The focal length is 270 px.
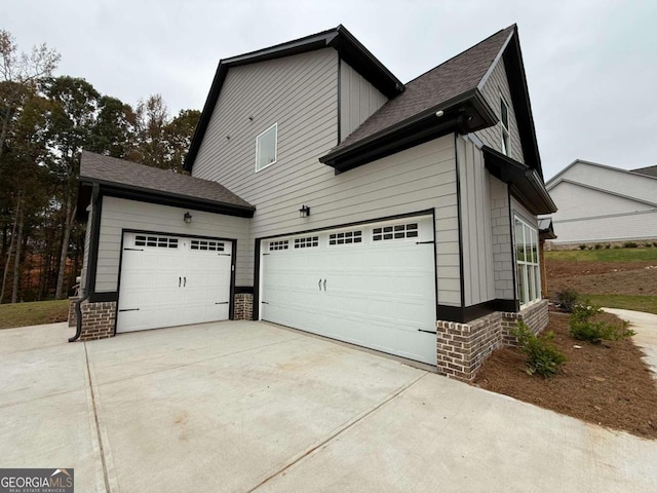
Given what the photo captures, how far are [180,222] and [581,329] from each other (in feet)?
29.6

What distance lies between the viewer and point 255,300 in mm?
7504

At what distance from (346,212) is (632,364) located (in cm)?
498

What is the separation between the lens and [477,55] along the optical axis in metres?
5.53

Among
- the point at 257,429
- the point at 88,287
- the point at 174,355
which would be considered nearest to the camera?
the point at 257,429

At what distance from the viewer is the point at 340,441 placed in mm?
2258

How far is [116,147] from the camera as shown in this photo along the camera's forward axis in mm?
17375

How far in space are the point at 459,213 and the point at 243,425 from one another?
11.6 ft

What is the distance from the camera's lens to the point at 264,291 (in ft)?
24.6

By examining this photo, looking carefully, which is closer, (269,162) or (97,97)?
(269,162)

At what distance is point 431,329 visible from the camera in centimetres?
407

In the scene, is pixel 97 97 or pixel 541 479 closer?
pixel 541 479

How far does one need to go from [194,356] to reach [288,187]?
13.6 ft

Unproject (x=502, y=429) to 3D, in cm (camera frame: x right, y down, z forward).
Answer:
(156, 165, 242)

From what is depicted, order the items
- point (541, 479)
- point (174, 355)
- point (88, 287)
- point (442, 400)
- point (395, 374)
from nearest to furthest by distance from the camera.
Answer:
point (541, 479)
point (442, 400)
point (395, 374)
point (174, 355)
point (88, 287)

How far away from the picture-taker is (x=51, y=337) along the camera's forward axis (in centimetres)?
571

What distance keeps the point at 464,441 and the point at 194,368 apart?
3.48 m

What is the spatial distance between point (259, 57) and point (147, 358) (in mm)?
8182

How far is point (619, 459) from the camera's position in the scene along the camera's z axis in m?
2.04

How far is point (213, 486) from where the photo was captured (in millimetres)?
1760

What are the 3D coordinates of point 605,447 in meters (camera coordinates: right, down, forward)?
(2.24, 1.63, 2.18)

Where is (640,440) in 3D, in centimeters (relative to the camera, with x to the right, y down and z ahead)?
(262, 163, 227)
